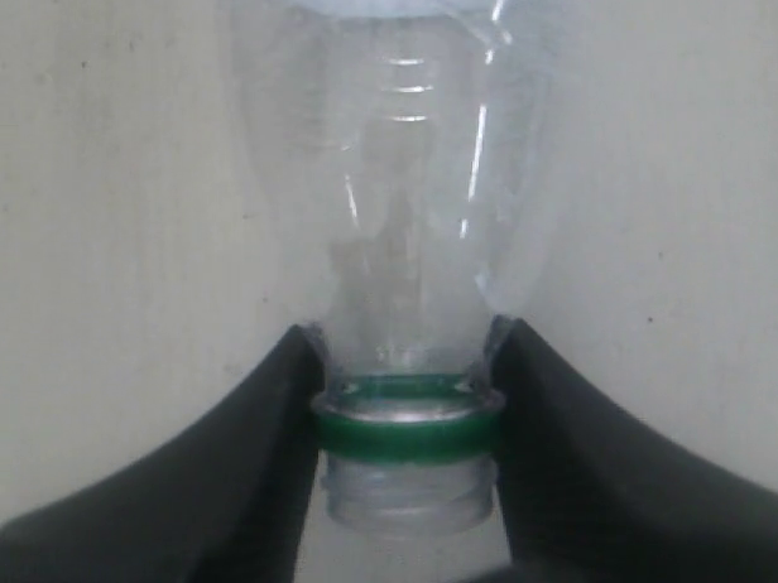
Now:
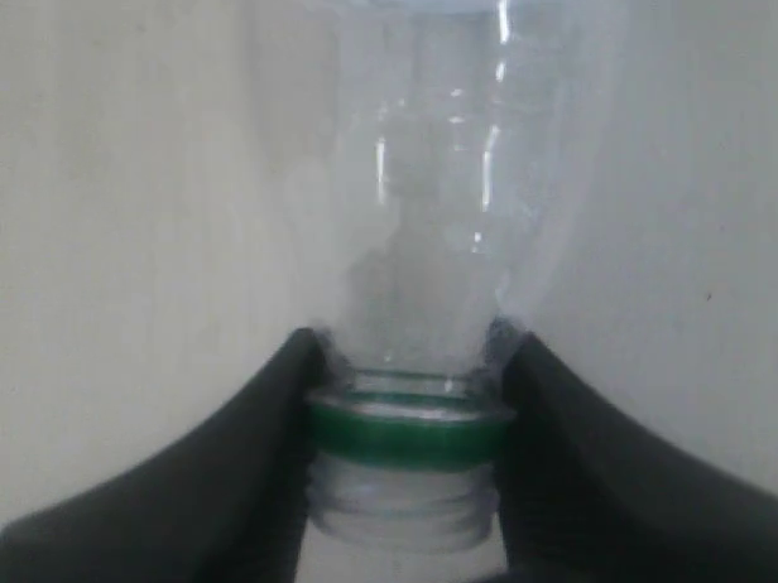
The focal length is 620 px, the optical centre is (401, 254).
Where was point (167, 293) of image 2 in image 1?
[105, 334]
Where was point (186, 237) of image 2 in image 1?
[124, 276]
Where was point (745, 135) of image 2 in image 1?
[678, 159]
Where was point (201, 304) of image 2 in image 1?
[140, 344]
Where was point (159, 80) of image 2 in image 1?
[94, 115]
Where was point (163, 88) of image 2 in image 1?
[98, 124]
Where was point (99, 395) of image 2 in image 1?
[36, 443]
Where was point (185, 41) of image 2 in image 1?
[119, 75]
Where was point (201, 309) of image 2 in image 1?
[140, 350]
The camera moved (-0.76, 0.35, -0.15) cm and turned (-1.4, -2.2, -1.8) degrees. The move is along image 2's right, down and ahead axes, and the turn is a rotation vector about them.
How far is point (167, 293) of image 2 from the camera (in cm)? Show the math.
Same point in image 1: (105, 334)
Lens distortion: small
Without the rotation = (105, 334) rotated by (1.4, 2.2, 1.8) degrees = (132, 309)
Disparity in x = 132 - 167 = -35 px
Pixels from centre = 132 - 401 = -269 px
Depth = (focal length · move right - pixels from centre · move ahead) / disparity = (620 · (-0.76) - (-269) · (-0.15)) / (-35) = (-471.2 - 40.35) / (-35) = -511.55 / (-35) = 14.6 cm
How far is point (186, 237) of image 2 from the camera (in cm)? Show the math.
Same point in image 1: (124, 276)
Lens distortion: small
Without the rotation = (124, 276) rotated by (1.4, 2.2, 1.8) degrees = (152, 252)
Disparity in x = 152 - 186 = -34 px
Pixels from centre = 152 - 401 = -249 px
Depth = (focal length · move right - pixels from centre · move ahead) / disparity = (620 · (-0.76) - (-249) · (-0.15)) / (-34) = (-471.2 - 37.35) / (-34) = -508.55 / (-34) = 15.0 cm
